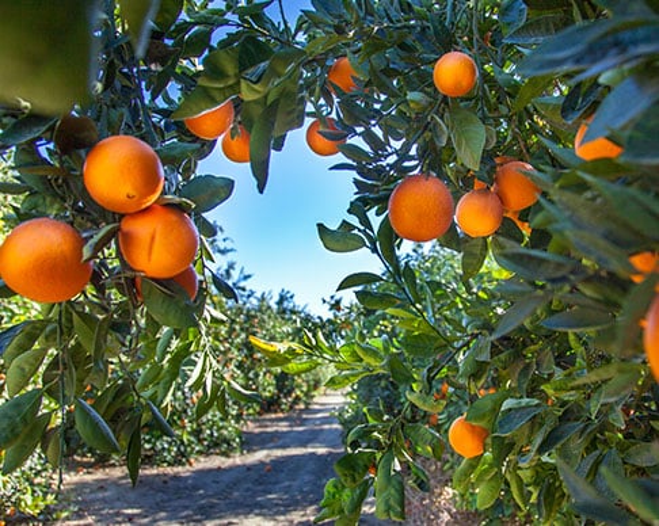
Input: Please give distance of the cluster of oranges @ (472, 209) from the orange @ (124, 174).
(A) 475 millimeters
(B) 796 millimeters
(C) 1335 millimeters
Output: (A) 475 millimeters
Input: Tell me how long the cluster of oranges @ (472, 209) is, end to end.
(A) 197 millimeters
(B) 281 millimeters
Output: (A) 197 millimeters
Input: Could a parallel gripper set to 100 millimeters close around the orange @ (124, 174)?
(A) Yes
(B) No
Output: (A) Yes
